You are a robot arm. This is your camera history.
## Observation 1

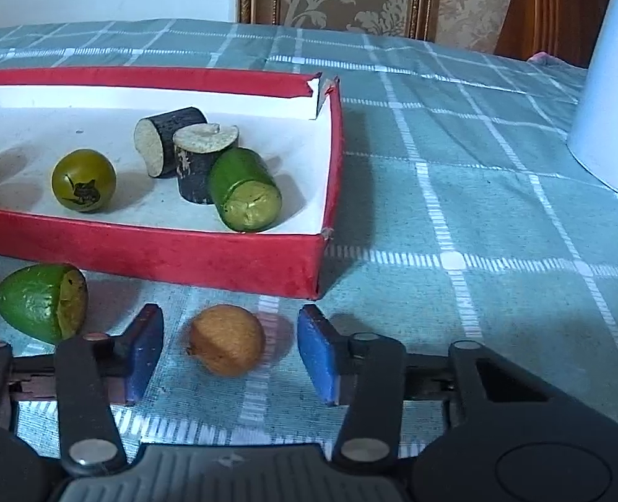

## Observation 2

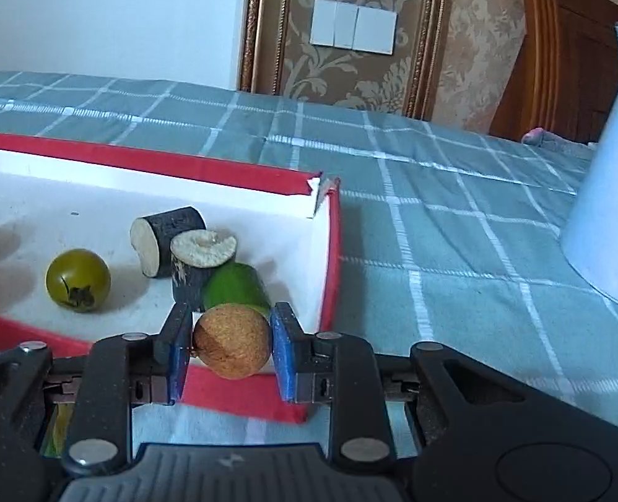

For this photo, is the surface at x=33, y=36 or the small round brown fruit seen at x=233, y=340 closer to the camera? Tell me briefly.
Should be the small round brown fruit seen at x=233, y=340.
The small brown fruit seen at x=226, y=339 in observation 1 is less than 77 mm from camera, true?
No
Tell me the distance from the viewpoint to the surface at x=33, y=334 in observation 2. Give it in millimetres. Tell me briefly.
Around 167 mm.
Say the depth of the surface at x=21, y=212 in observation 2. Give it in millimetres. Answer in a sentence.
The depth is 281 mm.
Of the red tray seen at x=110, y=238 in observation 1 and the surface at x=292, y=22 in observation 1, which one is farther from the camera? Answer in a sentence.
The surface at x=292, y=22 in observation 1 is the farther one.
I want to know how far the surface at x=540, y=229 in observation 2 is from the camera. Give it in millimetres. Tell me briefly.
409 mm from the camera.
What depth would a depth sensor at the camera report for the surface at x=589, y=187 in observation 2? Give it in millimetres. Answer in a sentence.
The camera is 350 mm from the surface at x=589, y=187 in observation 2.
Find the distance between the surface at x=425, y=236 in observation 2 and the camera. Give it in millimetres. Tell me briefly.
Around 359 mm.
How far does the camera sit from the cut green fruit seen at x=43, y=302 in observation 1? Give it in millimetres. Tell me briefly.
Close to 145 mm.
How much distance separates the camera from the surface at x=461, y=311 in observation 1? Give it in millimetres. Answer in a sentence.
It's 203 mm away.
